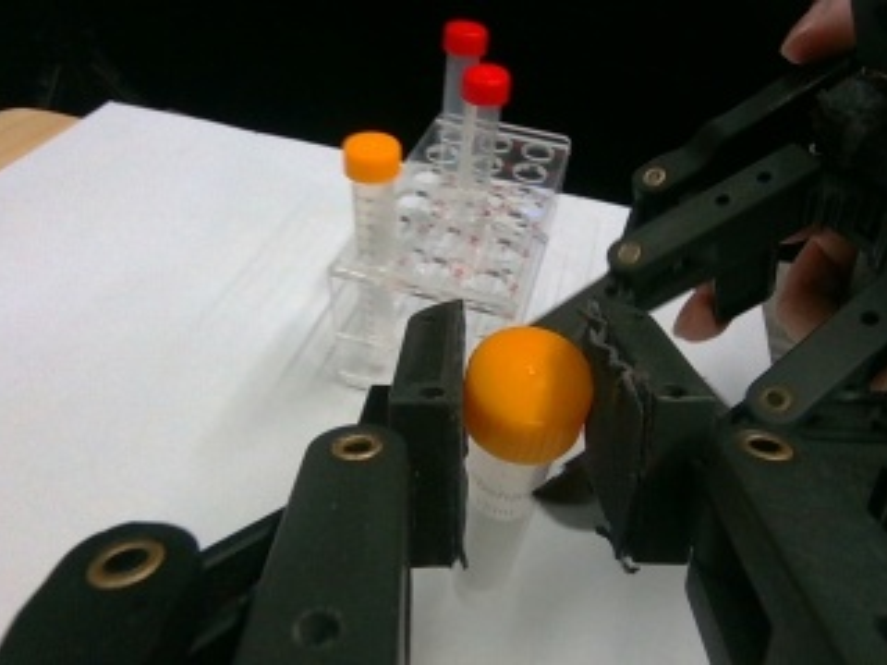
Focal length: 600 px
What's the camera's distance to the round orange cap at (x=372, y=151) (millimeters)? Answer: 219 millimeters
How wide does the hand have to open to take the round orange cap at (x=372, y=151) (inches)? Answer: 0.8 inches
